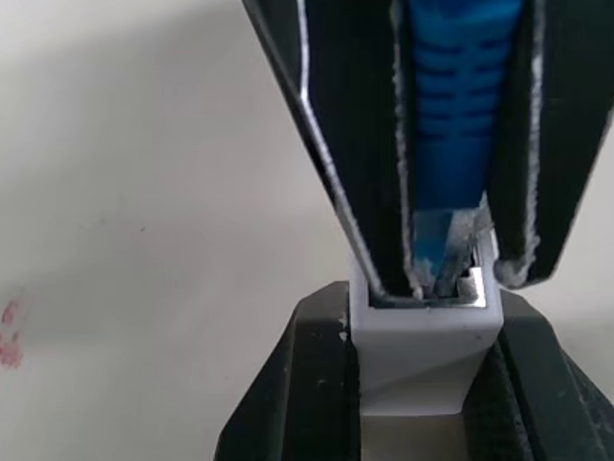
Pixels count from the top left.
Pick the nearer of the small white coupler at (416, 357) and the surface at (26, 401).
The small white coupler at (416, 357), I think.

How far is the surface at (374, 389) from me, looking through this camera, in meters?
Approximately 0.082 meters.

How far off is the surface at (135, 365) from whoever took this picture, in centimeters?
Somewhere near 10.6 centimeters.

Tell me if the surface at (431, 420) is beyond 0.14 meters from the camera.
No.

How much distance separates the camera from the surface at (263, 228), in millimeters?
I'd estimate 115 millimeters.

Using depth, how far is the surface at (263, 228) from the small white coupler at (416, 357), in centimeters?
Close to 4.8 centimeters.

